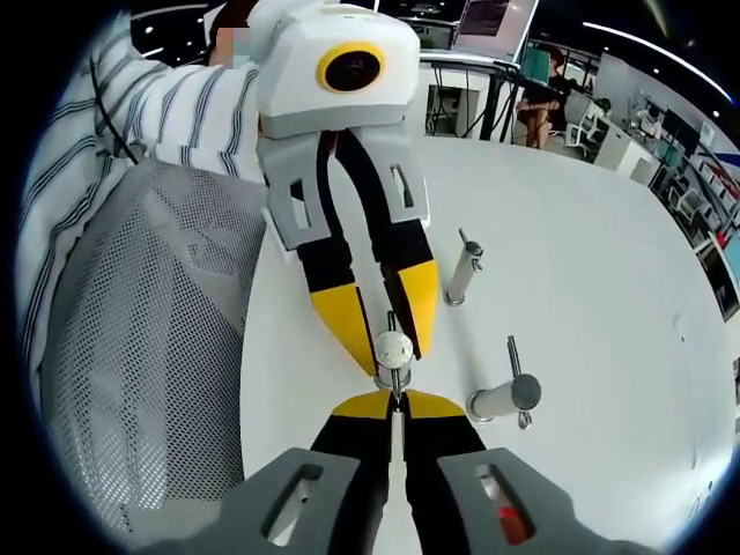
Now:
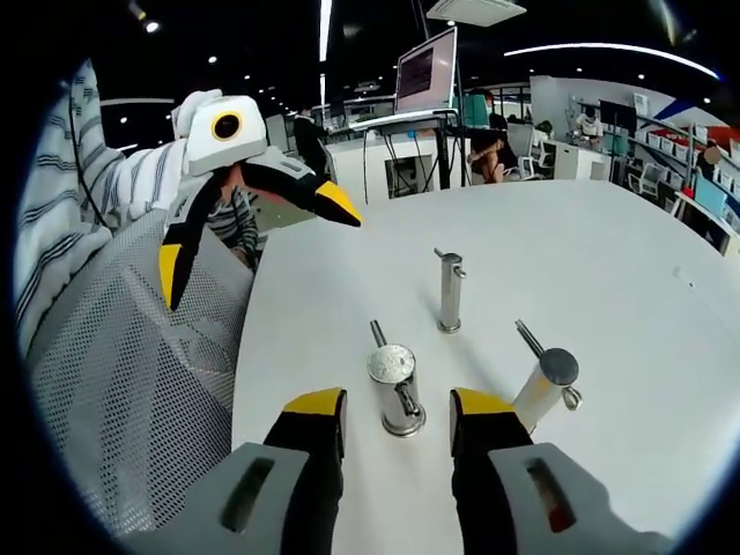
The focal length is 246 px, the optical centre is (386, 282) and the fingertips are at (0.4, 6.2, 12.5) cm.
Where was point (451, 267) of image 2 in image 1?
[470, 257]
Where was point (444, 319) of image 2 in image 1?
[450, 291]
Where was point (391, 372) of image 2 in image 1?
[392, 358]
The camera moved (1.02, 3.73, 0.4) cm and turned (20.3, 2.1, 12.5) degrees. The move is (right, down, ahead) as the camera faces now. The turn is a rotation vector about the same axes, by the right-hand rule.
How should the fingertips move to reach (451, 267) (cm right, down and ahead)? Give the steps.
In image 1: (470, 257)
Lens distortion: small
Corrected for the turn = (470, 257) rotated by (-20.3, -2.1, -12.5) degrees = (463, 328)
Disparity in y = 328 - 267 = 61 px
Pixels from centre = 328 - 282 = 46 px
Depth = (focal length × move down - pixels from centre × move ahead) / disparity = (246 × 3.73 - 46 × 0.4) / 61 = (917.58 - 18.4) / 61 = 899.18 / 61 = 14.7 cm
Right of the camera = (x - centre x) × depth / focal length = (451 - 386) × 14.7 / 246 = 3.9 cm
Down from the camera = (y - centre y) × depth / focal length = (267 - 282) × 14.7 / 246 = -0.9 cm
Offset = (right, down, depth) - fingertips = (3.9, -0.9, 14.7) - (0.4, 6.2, 12.5) = (3.5, -7.1, 2.2) cm
Would closing now pinch that exact spot? no
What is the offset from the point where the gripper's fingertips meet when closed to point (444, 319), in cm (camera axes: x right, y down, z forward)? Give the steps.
In image 1: (450, 291)
Lens distortion: small
Corrected for the turn = (450, 291) rotated by (-20.3, -2.1, -12.5) degrees = (455, 367)
Disparity in y = 367 - 319 = 48 px
Pixels from centre = 367 - 282 = 85 px
Depth = (focal length × move down - pixels from centre × move ahead) / disparity = (246 × 3.73 - 85 × 0.4) / 48 = (917.58 - 34) / 48 = 883.58 / 48 = 18.4 cm
Right of the camera ≈ 4.5 cm
Down from the camera ≈ 2.8 cm
Offset = (right, down, depth) - fingertips = (4.5, 2.8, 18.4) - (0.4, 6.2, 12.5) = (4.1, -3.4, 5.9) cm
Would closing now pinch that exact spot? no
